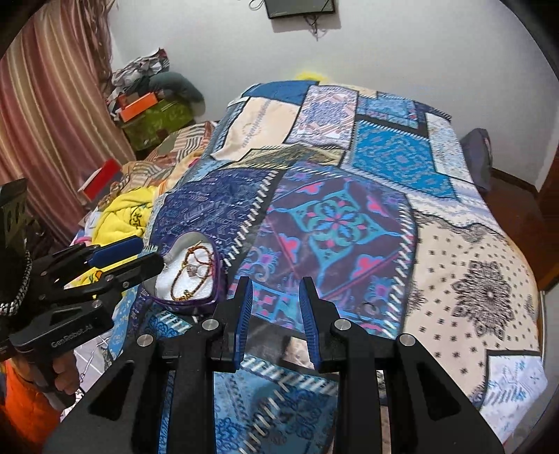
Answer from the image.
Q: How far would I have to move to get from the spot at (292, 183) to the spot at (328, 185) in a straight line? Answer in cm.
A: 5.1cm
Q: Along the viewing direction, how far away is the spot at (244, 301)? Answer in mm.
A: 96mm
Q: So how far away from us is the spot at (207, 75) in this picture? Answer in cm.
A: 126.1cm
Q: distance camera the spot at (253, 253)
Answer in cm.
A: 25.8cm
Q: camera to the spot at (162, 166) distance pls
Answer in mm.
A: 873mm
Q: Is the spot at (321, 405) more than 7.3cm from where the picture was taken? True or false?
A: True
